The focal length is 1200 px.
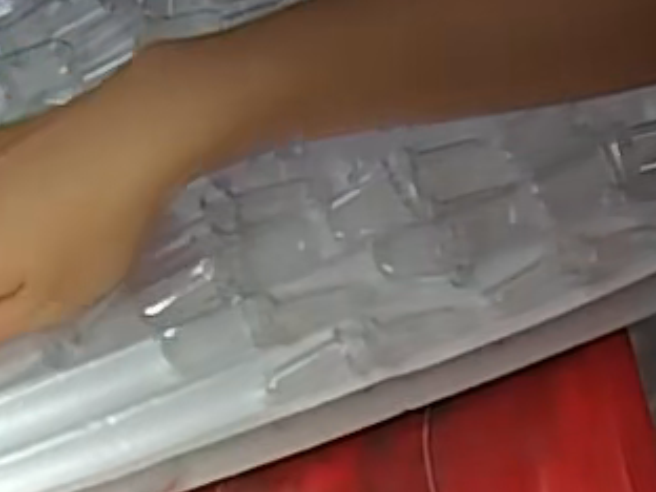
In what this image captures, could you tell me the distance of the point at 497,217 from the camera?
466 millimetres

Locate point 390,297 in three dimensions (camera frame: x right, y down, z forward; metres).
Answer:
(0.023, 0.019, 0.439)

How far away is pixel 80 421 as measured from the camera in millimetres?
412

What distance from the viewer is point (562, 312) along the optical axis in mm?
425

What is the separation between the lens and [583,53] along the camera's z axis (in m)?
0.38

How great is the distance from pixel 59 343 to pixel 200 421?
70 millimetres

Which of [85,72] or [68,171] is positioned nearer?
[68,171]

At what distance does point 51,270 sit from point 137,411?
62 mm

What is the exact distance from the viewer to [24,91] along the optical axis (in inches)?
20.21

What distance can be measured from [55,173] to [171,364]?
8.7 centimetres

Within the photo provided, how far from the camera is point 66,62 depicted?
516mm

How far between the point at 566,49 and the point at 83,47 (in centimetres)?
23.0

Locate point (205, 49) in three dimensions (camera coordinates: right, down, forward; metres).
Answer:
(-0.039, -0.063, 0.382)

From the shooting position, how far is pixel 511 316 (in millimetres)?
422

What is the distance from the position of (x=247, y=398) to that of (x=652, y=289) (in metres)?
0.15

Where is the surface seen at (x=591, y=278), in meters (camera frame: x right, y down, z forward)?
(0.094, 0.011, 0.429)

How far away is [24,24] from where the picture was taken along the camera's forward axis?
532 millimetres

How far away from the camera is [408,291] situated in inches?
17.20

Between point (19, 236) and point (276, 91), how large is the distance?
0.309 ft
